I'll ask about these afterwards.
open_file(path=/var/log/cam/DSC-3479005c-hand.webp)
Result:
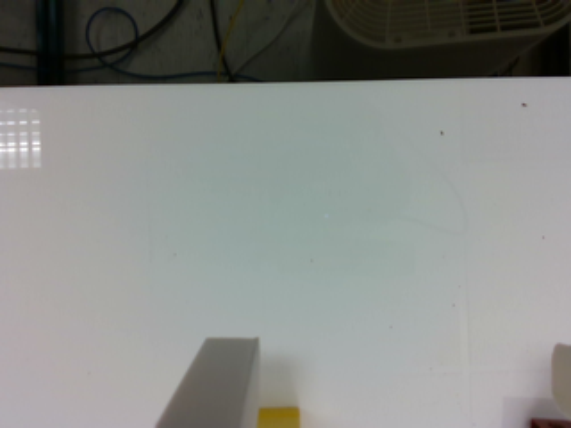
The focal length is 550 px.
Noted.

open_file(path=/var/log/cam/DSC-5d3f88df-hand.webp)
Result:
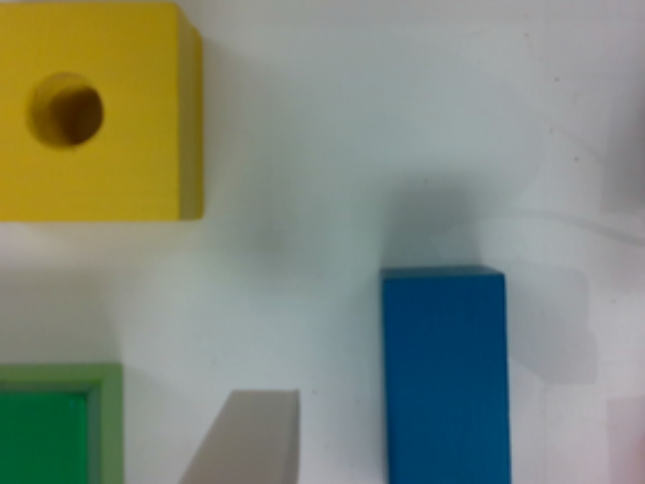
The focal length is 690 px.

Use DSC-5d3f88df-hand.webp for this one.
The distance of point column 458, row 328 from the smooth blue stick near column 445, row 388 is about 1.4 cm.
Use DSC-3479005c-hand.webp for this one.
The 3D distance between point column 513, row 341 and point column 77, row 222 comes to 24.5 cm.
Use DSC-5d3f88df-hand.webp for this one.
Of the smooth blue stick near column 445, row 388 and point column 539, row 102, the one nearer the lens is the smooth blue stick near column 445, row 388.
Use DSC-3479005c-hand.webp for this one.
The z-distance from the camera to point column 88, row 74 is 120.3 cm.
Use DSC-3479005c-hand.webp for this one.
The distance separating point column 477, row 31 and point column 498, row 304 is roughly 59.5 cm.
